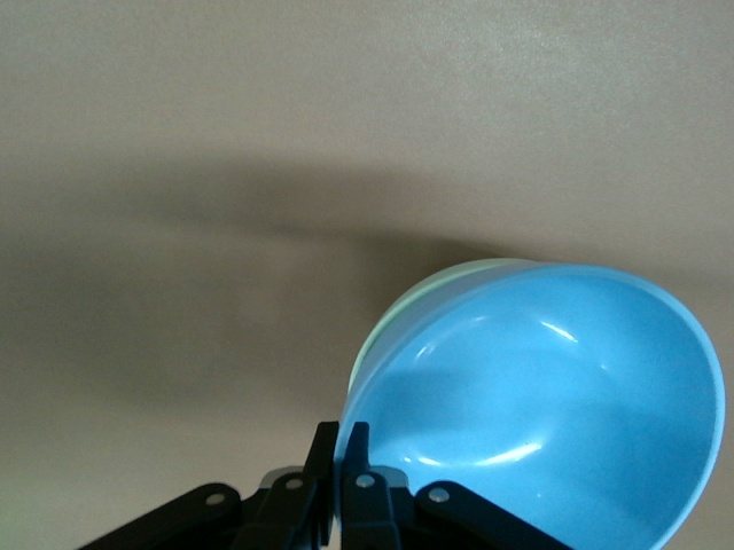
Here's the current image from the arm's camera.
### What depth would a depth sensor at the camera report for the surface at (561, 36), in mm?
190mm

### Let me know the depth of the surface at (243, 534). Use mm.
90mm

### Camera-wise, the surface at (602, 401) or the surface at (302, 488), which is closer?
The surface at (302, 488)

### Verify: the surface at (234, 418) has smaller depth from the camera than the surface at (712, 79). Reply YES or NO.
NO

### is the camera less than 360mm away from the surface at (587, 102)
Reply YES or NO.
YES

### So how far is the surface at (602, 401) from the surface at (587, 102), in mm?
131mm

### Estimate how far the surface at (302, 488) lies from the surface at (712, 79) in the physical scene. Use mm.
233mm

